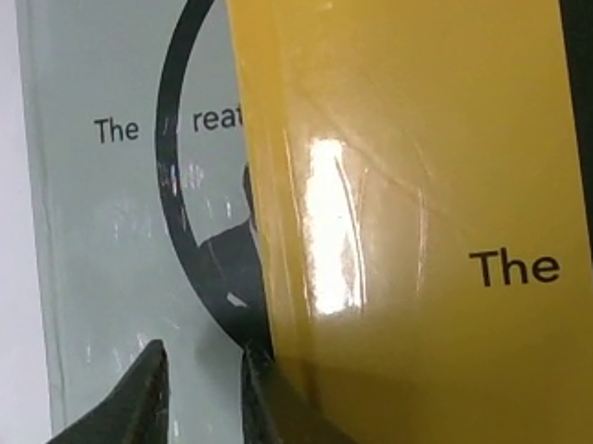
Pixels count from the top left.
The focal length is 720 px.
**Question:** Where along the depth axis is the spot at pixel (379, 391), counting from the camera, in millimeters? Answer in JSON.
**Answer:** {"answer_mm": 124}

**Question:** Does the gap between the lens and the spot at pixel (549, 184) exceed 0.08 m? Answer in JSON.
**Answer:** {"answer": true}

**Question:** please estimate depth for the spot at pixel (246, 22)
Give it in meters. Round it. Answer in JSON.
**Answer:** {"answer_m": 0.13}

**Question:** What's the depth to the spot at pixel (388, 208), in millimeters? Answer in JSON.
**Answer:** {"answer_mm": 122}

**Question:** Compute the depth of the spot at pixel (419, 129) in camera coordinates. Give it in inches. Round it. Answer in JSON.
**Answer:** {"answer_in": 5}

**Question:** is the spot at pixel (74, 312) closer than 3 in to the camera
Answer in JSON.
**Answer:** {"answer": false}

